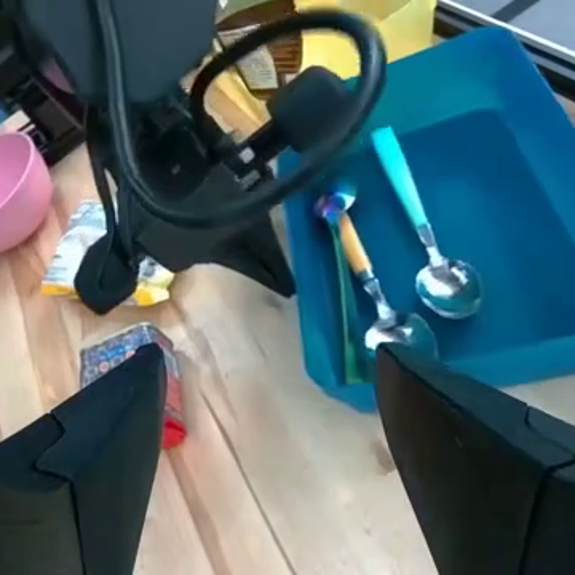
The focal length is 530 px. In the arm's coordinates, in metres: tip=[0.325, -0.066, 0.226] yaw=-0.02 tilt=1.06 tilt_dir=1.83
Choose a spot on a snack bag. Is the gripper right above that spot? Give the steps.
Snack bag: pixel (87, 224)
Where the gripper would land: (443, 553)
Gap right in the picture ≈ -0.240 m
Gap up in the picture ≈ 0.274 m
Picture right, in the arm's axes = (cos(yaw), sin(yaw)) = (cos(-0.02), sin(-0.02)) = (1.000, -0.020)
Picture up, in the arm's axes = (-sin(yaw), cos(yaw)) = (0.020, 1.000)
Move = gap right × picture right + gap up × picture up = -0.240 × (1.000, -0.020) + 0.274 × (0.020, 1.000) = (-0.235, 0.279) m
Goal = tip + move = (0.325, -0.066) + (-0.235, 0.279) = (0.090, 0.213) m
Length of the move = √((-0.235)² + 0.279²) = 0.365 m
Lined up (within 0.02 m)? 0.365 ≥ 0.02, so no
